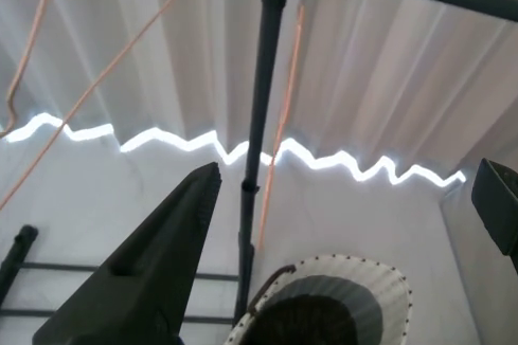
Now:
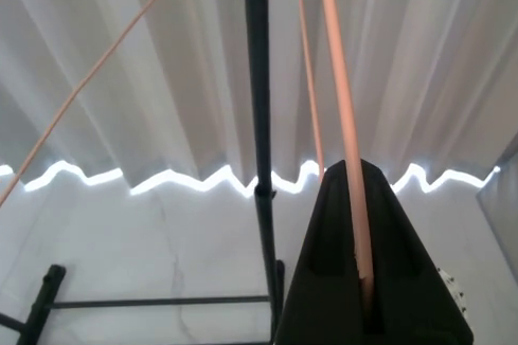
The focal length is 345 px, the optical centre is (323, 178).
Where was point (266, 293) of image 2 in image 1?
[236, 274]
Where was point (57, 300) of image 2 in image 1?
[27, 259]
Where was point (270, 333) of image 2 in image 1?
[234, 312]
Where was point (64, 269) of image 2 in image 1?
[36, 230]
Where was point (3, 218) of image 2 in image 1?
out of view
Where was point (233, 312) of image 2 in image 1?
[202, 285]
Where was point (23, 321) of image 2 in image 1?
out of view
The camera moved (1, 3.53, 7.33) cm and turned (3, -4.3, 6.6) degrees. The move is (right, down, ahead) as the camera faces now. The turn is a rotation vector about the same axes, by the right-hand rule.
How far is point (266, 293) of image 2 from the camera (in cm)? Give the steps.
In image 1: (236, 274)
Lens distortion: small
Without the rotation = (236, 274) rotated by (-3, 4.3, -6.6) degrees = (274, 300)
Shift in x = 274 − 266 = 8 px, too small to triangulate
Depth by eye ≈ 113.8 cm
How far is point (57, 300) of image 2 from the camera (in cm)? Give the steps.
In image 1: (27, 259)
Lens distortion: too large to triangulate
Depth by eye ≈ 105.3 cm
